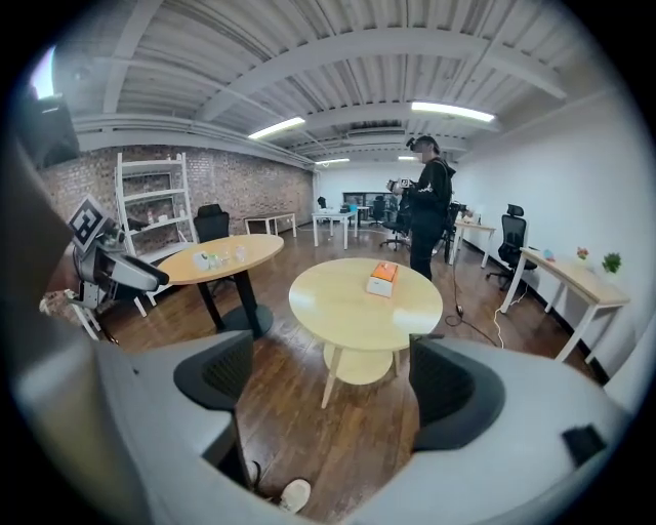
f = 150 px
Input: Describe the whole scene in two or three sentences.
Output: This is a wide fisheye view of a large open room with a dark wooden floor, a brick wall on one side and a white wall on the other. Several tables, office chairs and a white shelving unit are spread around the room. A person in dark clothes and headgear stands beyond a round yellow table.
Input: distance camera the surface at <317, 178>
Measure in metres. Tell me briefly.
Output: Approximately 6.11 m.
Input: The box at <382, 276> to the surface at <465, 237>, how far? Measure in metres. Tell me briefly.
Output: approx 4.91 m
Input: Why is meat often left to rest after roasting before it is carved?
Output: Resting helps the meat keep more of its juices when it is cut.
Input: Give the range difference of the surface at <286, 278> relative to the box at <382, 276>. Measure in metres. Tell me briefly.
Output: I'd say 1.64 m.
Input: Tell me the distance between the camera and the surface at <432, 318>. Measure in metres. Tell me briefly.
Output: The depth is 0.40 m.
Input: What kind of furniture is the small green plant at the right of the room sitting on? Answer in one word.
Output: Table
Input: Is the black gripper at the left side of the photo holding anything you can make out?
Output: No, it doesn't appear to be holding anything.
